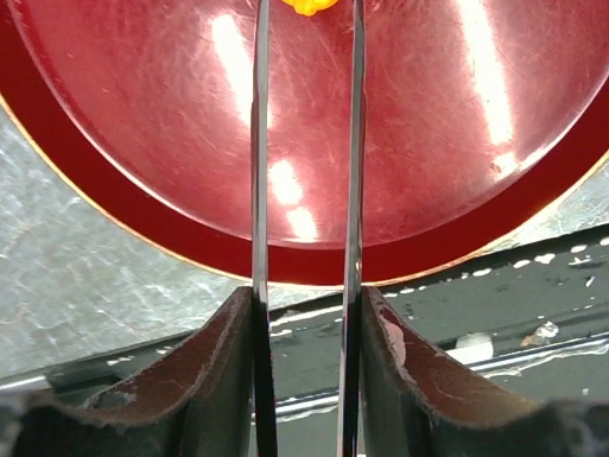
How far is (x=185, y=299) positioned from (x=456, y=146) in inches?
6.78

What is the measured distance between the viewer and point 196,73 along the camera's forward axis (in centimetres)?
24.1

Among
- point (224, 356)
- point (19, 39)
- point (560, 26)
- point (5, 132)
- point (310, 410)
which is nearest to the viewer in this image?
point (224, 356)

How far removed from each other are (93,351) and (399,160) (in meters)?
0.22

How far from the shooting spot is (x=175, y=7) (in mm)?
230

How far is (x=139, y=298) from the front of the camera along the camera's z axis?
303mm

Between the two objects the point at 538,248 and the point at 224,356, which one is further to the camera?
the point at 538,248

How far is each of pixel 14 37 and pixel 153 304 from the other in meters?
0.15

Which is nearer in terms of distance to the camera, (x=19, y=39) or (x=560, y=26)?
(x=560, y=26)

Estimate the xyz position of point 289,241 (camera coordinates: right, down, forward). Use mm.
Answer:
(-8, 7, 272)

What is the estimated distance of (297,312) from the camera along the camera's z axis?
0.30 metres

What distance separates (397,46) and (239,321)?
6.39 inches

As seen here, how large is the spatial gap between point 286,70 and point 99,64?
0.09m

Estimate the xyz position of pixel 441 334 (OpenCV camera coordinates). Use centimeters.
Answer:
(7.9, 6.1, 29.4)

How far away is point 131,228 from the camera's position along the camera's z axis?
0.825 ft

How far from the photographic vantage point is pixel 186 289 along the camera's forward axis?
0.976 ft

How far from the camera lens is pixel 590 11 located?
215mm

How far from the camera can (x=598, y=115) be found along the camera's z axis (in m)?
0.22

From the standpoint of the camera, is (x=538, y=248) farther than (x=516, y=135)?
Yes

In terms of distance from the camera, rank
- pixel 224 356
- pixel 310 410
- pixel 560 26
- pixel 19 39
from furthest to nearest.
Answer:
pixel 310 410 → pixel 19 39 → pixel 560 26 → pixel 224 356

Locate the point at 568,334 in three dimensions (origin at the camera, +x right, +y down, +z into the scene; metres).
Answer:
(0.149, 0.060, 0.286)

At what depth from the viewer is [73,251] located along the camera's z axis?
293 millimetres

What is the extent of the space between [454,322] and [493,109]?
4.78 inches
